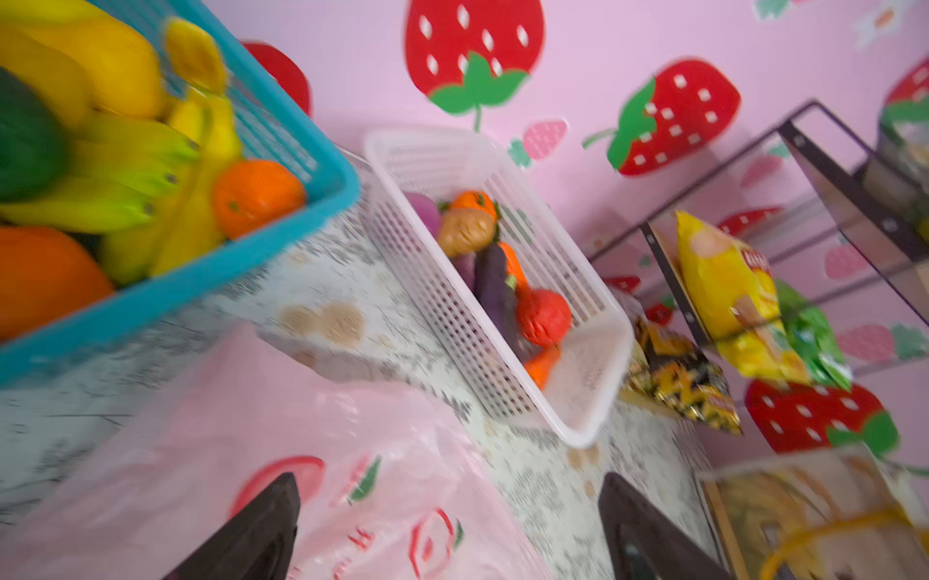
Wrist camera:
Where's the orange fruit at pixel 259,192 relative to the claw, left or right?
Left

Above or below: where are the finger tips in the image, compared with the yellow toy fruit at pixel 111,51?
Below

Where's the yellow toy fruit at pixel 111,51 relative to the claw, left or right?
Left

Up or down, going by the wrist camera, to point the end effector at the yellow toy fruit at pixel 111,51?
Up

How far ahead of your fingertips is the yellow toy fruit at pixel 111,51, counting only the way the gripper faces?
0.218m

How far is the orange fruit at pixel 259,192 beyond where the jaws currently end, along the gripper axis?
0.199m

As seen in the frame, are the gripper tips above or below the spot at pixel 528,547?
Above

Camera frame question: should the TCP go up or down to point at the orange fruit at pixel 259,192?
Up

